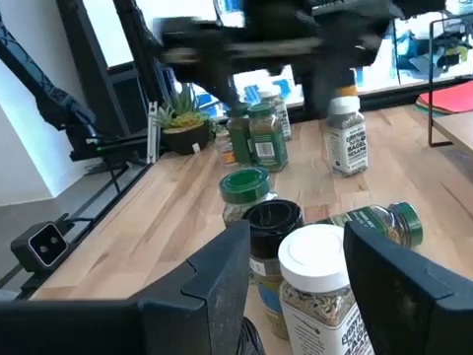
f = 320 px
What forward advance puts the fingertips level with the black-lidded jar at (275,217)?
around 4.0 inches
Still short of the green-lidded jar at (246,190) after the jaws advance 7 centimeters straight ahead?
yes
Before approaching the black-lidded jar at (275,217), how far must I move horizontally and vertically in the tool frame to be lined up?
0.3 inches left; 1.8 inches down
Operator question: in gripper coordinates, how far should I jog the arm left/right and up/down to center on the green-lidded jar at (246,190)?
1.1 inches left; 1.8 inches down
